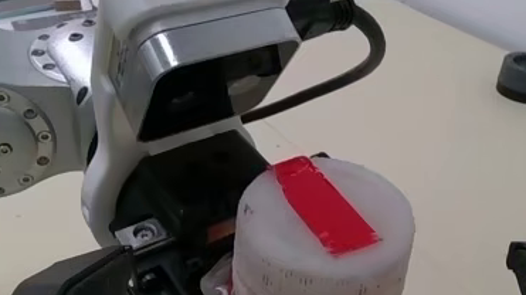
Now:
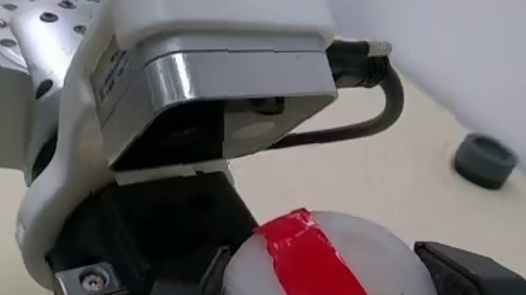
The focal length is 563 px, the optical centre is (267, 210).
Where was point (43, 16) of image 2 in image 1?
[71, 37]
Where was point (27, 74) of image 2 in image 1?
[68, 87]
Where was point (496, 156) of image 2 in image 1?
out of view
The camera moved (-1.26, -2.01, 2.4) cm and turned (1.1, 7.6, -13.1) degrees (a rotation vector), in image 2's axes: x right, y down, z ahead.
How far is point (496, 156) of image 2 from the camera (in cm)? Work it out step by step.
Match in image 1: out of view, so can't triangulate
Depth ≈ 61.9 cm
